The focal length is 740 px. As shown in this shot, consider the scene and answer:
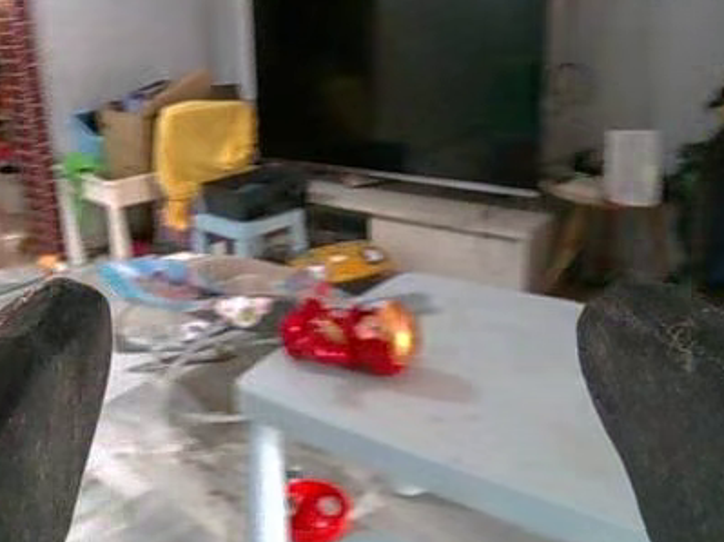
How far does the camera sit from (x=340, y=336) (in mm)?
963

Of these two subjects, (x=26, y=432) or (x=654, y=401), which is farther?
(x=654, y=401)

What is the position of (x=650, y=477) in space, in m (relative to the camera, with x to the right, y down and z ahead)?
(0.034, 0.024, 0.091)

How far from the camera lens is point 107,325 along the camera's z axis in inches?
3.87

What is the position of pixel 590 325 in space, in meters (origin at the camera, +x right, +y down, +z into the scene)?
(0.031, 0.007, 0.105)

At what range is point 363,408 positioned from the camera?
91.3 centimetres

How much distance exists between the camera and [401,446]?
0.844 m

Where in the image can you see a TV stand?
[432, 223]

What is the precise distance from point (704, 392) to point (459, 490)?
772 millimetres

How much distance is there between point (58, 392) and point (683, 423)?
6.7 centimetres

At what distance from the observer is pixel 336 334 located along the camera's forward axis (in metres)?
0.964

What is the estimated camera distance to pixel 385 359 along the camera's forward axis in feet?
3.096

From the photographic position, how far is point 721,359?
0.080 m

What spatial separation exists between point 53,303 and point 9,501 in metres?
0.028

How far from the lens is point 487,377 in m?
0.978
